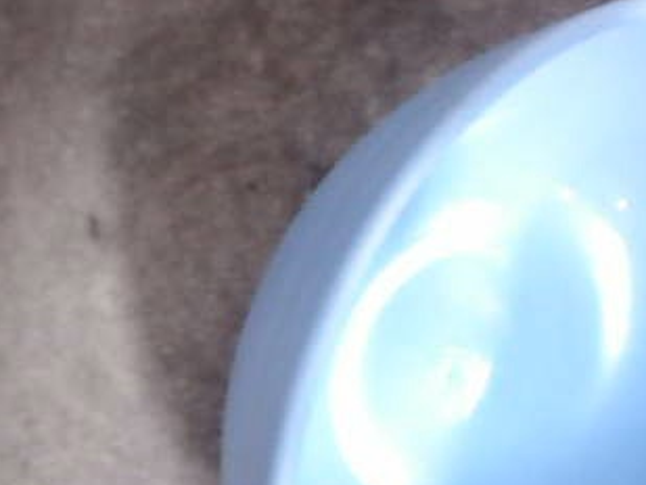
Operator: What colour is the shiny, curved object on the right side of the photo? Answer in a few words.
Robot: Light blue
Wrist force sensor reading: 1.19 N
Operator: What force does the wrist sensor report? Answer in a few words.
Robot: 1.19 N
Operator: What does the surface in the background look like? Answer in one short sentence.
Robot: It is a plain, mottled grey-brown surface with a shadow across it.
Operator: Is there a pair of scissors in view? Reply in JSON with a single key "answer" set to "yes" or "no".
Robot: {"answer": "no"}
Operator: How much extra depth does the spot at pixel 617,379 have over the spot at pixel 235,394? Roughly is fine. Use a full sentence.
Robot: The depth gap between the spot at pixel 235,394 and the farther spot at pixel 617,379 is 7cm.
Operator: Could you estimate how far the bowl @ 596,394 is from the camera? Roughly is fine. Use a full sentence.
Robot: Relative to the camera, the bowl @ 596,394 sits at a depth of 20cm.
